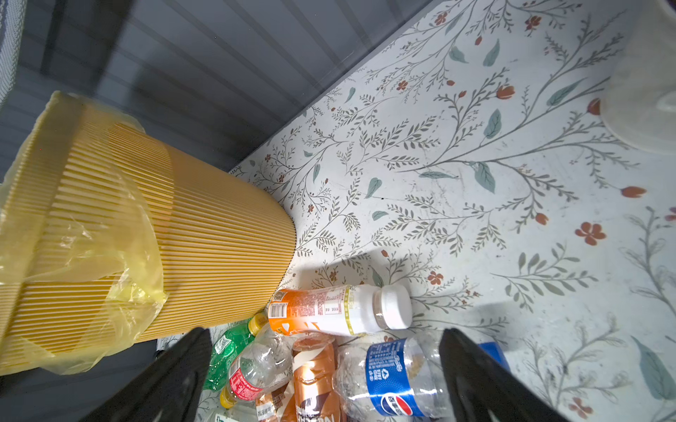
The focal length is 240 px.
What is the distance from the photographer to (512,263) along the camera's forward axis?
22.0cm

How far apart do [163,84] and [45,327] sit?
36.5cm

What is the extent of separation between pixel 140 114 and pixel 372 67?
44.3 centimetres

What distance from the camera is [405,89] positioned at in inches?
13.16

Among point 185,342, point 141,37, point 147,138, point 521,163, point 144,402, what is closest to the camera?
point 144,402

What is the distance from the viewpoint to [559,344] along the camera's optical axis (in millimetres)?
190

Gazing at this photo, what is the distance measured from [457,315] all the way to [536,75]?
9.54 inches

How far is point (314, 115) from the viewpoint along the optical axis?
0.45m

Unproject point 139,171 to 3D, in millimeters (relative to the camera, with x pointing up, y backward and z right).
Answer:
(33, -237, -186)

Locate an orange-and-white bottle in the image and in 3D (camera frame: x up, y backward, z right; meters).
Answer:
(330,310), at (-0.109, -0.264, 0.005)

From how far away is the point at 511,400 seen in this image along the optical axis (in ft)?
0.20

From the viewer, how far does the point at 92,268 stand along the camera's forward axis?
191mm

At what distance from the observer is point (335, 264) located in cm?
34.4

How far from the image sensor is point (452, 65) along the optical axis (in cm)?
29.9

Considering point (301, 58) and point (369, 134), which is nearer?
point (369, 134)

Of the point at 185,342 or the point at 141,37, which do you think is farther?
the point at 141,37

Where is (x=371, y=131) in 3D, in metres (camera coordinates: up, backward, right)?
(0.105, -0.357, 0.068)

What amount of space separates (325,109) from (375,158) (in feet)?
0.51
